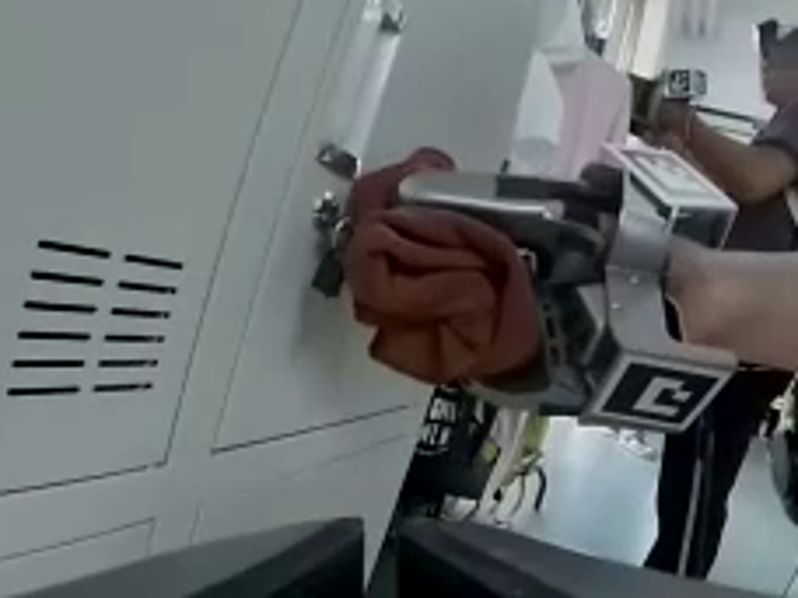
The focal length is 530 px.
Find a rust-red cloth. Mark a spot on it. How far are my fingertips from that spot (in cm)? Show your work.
Where the fingertips would meet: at (399, 514), depth ≈ 11.0 cm
Rust-red cloth: at (439, 285), depth ≈ 25.0 cm
Forward = object depth − fingertip depth = 25.0 − 11.0 = 14.0 cm
Right of the fingertips ≈ 2.8 cm
Down from the fingertips ≈ -4.7 cm
Distance = √(forward² + right² + down²) = √(14.0² + 2.8² + (-4.7)²) = 15.0 cm
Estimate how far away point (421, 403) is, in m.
0.490
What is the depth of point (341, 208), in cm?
30.3
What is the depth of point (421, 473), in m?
0.905
